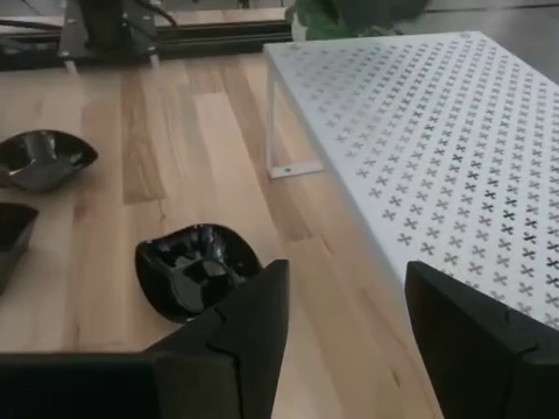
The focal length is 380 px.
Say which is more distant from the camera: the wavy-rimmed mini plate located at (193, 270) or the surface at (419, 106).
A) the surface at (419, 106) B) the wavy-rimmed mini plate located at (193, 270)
B) the wavy-rimmed mini plate located at (193, 270)
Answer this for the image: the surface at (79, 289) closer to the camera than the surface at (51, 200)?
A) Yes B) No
A) Yes
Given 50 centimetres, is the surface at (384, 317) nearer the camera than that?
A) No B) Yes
B) Yes
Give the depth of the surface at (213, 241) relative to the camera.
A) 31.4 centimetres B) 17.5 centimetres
A) 31.4 centimetres
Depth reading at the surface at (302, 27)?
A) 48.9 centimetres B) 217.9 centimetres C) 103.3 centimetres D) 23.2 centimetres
A) 48.9 centimetres
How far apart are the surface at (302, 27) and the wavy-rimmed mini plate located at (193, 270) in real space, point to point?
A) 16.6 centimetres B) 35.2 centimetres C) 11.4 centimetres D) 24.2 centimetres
B) 35.2 centimetres
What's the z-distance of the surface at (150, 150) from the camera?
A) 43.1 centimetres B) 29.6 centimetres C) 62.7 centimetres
A) 43.1 centimetres
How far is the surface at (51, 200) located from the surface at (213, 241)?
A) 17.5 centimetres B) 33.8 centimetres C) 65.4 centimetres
A) 17.5 centimetres
